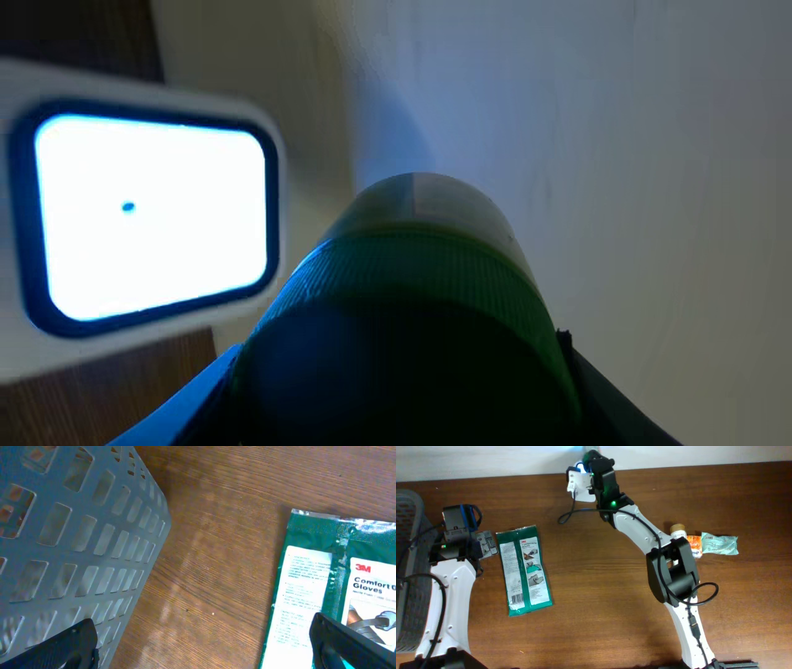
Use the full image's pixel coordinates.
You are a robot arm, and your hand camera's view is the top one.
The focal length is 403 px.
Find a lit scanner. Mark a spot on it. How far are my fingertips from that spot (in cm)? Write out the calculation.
Where the fingertips would meet: at (391, 369), depth ≈ 9.5 cm
Lit scanner: at (147, 217), depth ≈ 13.9 cm
Forward = object depth − fingertip depth = 13.9 − 9.5 = 4.4 cm
Right of the fingertips ≈ -8.5 cm
Down from the fingertips ≈ -3.6 cm
Total distance = √(forward² + right² + down²) = √(4.4² + (-8.5)² + (-3.6)²) = 10.2 cm
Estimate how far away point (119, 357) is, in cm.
20.8
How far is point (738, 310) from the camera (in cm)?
16.2
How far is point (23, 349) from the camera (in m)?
0.12
